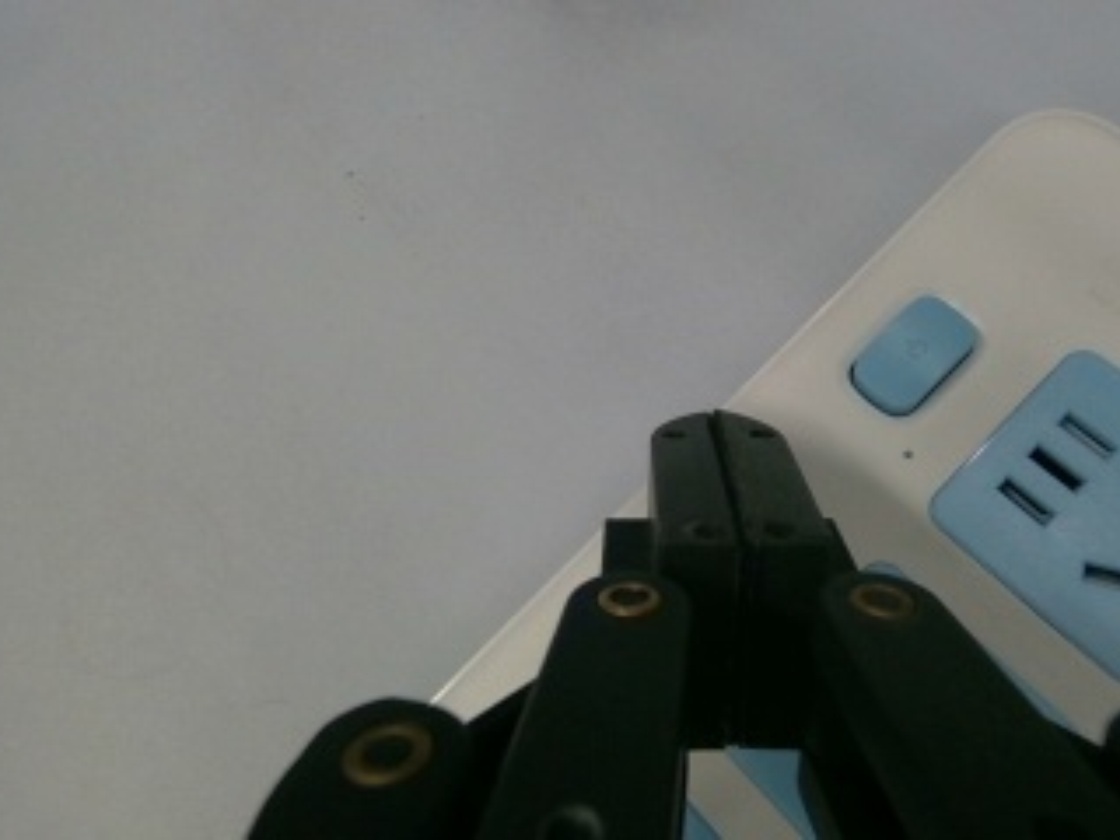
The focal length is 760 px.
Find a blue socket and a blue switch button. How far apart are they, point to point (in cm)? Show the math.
Blue socket: at (1118, 512), depth ≈ 10.0 cm
Blue switch button: at (911, 355), depth ≈ 11.1 cm
Gap across the image ≈ 3.2 cm
Depth gap = 11.1 − 10.0 = 1.1 cm
Distance = √(gap across the image² + depth gap²) = √(3.2² + 1.1²) = 3.4 cm
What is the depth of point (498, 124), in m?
0.170
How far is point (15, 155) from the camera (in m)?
0.203
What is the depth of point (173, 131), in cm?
19.2
